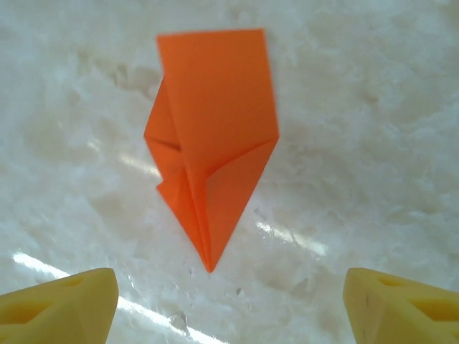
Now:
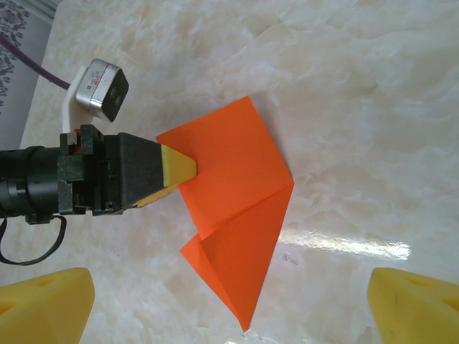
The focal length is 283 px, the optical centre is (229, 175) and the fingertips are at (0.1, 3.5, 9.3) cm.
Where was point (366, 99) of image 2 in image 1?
[366, 105]
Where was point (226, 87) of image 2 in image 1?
[243, 6]
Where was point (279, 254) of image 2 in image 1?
[251, 206]
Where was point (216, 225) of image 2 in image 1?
[213, 161]
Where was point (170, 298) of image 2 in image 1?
[95, 220]
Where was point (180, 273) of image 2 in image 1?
[120, 195]
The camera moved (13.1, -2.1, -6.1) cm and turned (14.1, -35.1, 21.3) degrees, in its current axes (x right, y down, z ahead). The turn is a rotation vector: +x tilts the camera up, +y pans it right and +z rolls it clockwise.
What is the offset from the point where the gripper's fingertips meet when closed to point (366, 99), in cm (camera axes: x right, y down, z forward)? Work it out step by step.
In image 1: (366, 105)
Lens distortion: small
Corrected for the turn = (366, 105) rotated by (-14.1, 35.1, -21.3) degrees = (635, 36)
Parallax in x = 635 - 366 = 269 px
Pixels from centre = 635 - 229 = 406 px
Depth = (focal length * move right - pixels from centre * move ahead) / parallax = (283 * 13.1 - 406 * (-6.1)) / 269 = (3707.3 - (-2476.6)) / 269 = 6183.9 / 269 = 23.0 cm
Right of the camera = (x - centre x) * depth / focal length = (366 - 229) * 23.0 / 283 = 11.1 cm
Down from the camera = (y - centre y) * depth / focal length = (99 - 175) * 23.0 / 283 = -6.2 cm
Offset = (right, down, depth) - fingertips = (11.1, -6.2, 23.0) - (0.1, 3.5, 9.3) = (11.0, -9.7, 13.7) cm
Between the fingers? no
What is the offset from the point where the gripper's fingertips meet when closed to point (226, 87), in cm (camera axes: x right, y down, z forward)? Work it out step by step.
In image 1: (243, 6)
Lens distortion: small
Corrected for the turn = (243, 6) rotated by (-14.1, 35.1, -21.3) degrees = (369, 44)
Parallax in x = 369 - 226 = 143 px
Pixels from centre = 369 - 229 = 140 px
Depth = (focal length * move right - pixels from centre * move ahead) / parallax = (283 * 13.1 - 140 * (-6.1)) / 143 = (3707.3 - (-854)) / 143 = 4561.3 / 143 = 31.9 cm
Right of the camera = (x - centre x) * depth / focal length = (226 - 229) * 31.9 / 283 = -0.3 cm
Down from the camera = (y - centre y) * depth / focal length = (87 - 175) * 31.9 / 283 = -9.9 cm
Offset = (right, down, depth) - fingertips = (-0.3, -9.9, 31.9) - (0.1, 3.5, 9.3) = (-0.4, -13.4, 22.6) cm
Between the fingers? no
